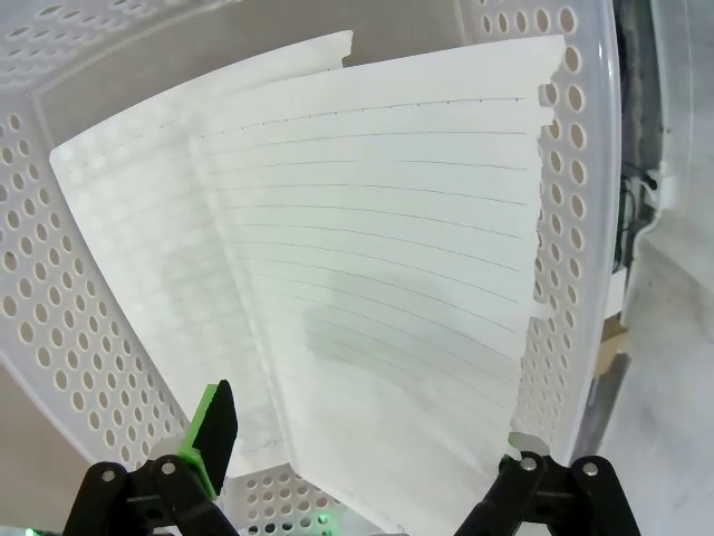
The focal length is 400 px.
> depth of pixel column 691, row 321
1078 millimeters
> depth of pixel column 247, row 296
186 millimeters
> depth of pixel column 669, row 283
1134 millimeters
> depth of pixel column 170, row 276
175 millimeters
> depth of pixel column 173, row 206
159 millimeters
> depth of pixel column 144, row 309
180 millimeters
